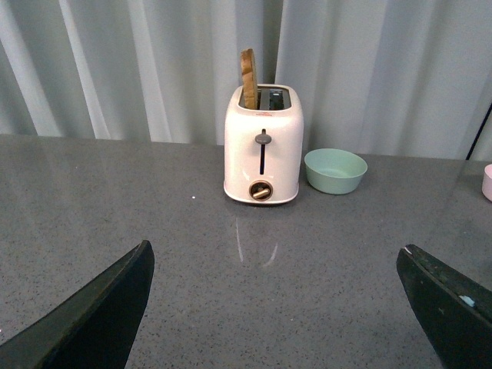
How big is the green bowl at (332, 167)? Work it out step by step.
Physical size ≈ 11.6 cm
Edge pixels: (307, 171), (366, 171)
Size in the image = 366 - 307 = 59 px
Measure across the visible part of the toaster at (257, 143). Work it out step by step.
Physical size ≈ 12.2 cm
Edge pixels: (224, 143), (301, 144)
Size in the image = √((301 - 224)² + (144 - 143)²) = 77 px
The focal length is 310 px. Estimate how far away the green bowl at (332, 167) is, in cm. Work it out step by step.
Distance = focal length × physical size / size in the image = 310 × 11.6 / 59 = 60.9 cm
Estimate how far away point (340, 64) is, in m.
0.639
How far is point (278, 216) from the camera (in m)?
0.527
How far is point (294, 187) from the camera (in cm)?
52.9
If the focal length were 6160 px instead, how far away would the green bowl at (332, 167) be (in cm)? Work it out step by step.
Distance = focal length × physical size / size in the image = 6160 × 11.6 / 59 = 1211.1 cm
